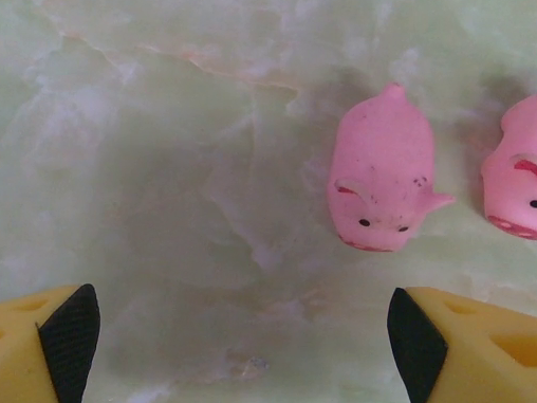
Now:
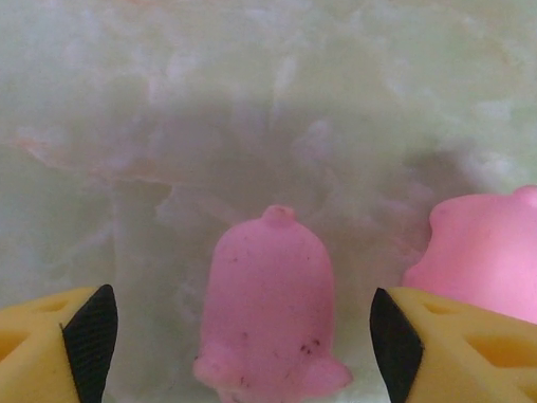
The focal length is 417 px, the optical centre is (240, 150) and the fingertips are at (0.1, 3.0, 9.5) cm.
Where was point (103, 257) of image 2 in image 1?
[244, 139]
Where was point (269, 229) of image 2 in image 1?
[387, 97]
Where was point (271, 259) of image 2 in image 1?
[391, 116]
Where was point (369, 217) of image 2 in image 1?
[451, 121]
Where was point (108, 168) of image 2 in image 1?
[249, 75]
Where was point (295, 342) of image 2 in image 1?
[409, 175]
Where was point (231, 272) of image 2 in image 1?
[361, 124]
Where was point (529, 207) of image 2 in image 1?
out of view
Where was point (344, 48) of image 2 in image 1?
out of view
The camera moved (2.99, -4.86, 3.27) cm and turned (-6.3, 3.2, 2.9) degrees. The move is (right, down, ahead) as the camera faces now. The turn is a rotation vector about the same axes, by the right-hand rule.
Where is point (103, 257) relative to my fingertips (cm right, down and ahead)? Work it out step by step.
In image 1: (244, 139)
Lens distortion: small
Corrected for the turn = (244, 139) rotated by (6.3, -3.2, -2.9) degrees = (219, 93)
Shift in y = 93 - 257 = -164 px
Pixels from centre = 93 - 150 = -57 px
Depth = (focal length * move down - pixels from centre * move ahead) / shift = (417 * (-4.86) - (-57) * 3.27) / (-164) = (-2026.62 - (-186.39)) / (-164) = -1840.23 / (-164) = 11.2 cm
Right of the camera = (x - centre x) * depth / focal length = (103 - 240) * 11.2 / 417 = -3.7 cm
Down from the camera = (y - centre y) * depth / focal length = (257 - 150) * 11.2 / 417 = 2.9 cm
Offset = (right, down, depth) - fingertips = (-3.7, 2.9, 11.2) - (0.1, 3.0, 9.5) = (-3.8, -0.1, 1.7) cm
Between the fingers? maybe
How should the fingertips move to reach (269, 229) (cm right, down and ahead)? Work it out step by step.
In image 1: (387, 97)
Lens distortion: small
Corrected for the turn = (387, 97) rotated by (6.3, -3.2, -2.9) degrees = (360, 44)
Shift in y = 44 - 229 = -185 px
Pixels from centre = 44 - 150 = -106 px
Depth = (focal length * move down - pixels from centre * move ahead) / shift = (417 * (-4.86) - (-106) * 3.27) / (-185) = (-2026.62 - (-346.62)) / (-185) = -1680 / (-185) = 9.1 cm
Right of the camera = (x - centre x) * depth / focal length = (269 - 240) * 9.1 / 417 = 0.6 cm
Down from the camera = (y - centre y) * depth / focal length = (229 - 150) * 9.1 / 417 = 1.7 cm
Offset = (right, down, depth) - fingertips = (0.6, 1.7, 9.1) - (0.1, 3.0, 9.5) = (0.5, -1.3, -0.4) cm
Between the fingers? maybe
